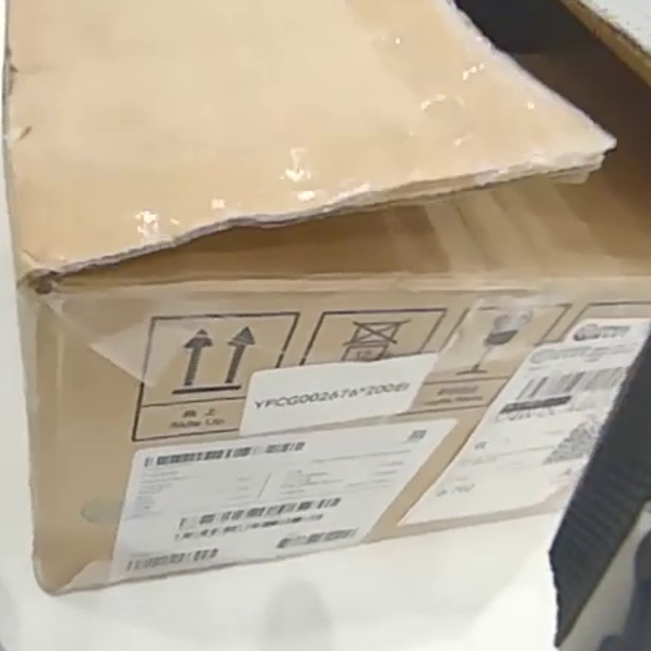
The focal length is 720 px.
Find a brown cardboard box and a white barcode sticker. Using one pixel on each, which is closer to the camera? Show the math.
Brown cardboard box: pixel (244, 22), depth ≈ 18.8 cm
White barcode sticker: pixel (244, 500), depth ≈ 23.6 cm
Compare the depths: 18.8 < 23.6
Closer: brown cardboard box
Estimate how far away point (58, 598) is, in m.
0.257
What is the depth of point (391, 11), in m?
0.195
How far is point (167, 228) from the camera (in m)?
0.141
